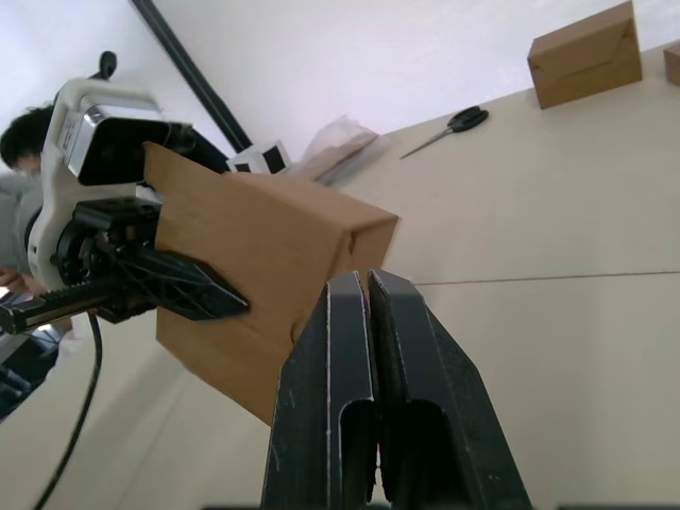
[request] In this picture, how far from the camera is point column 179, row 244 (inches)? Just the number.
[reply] 7.6
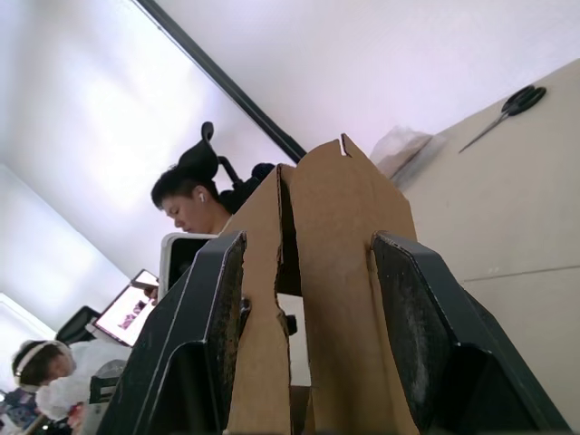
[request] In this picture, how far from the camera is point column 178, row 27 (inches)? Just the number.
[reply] 38.8
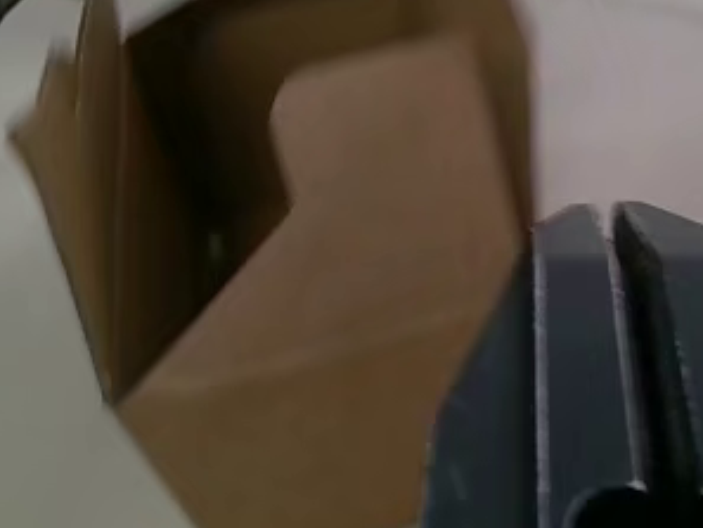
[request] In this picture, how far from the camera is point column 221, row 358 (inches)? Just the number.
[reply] 5.9
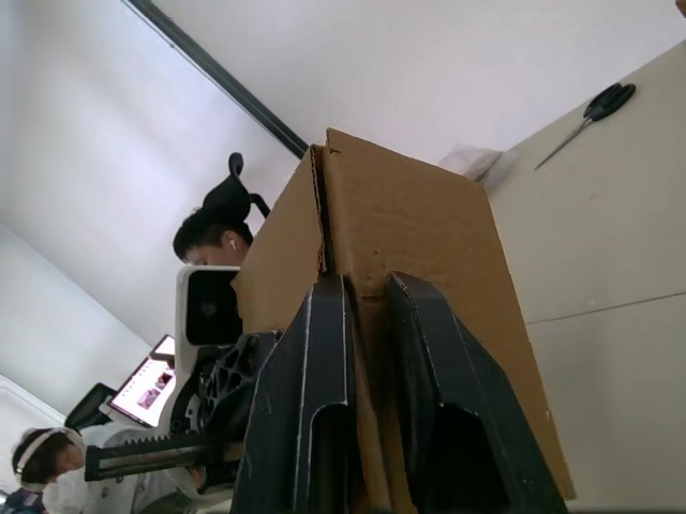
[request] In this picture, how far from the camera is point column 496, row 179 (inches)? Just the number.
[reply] 23.2
